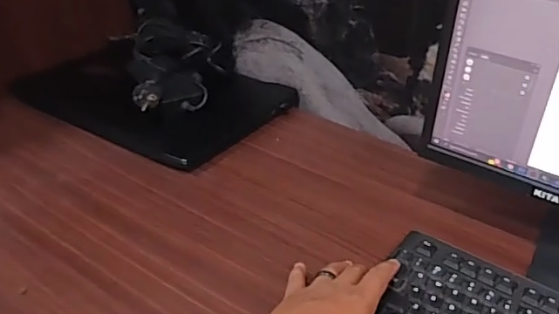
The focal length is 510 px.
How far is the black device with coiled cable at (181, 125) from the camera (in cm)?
80.0
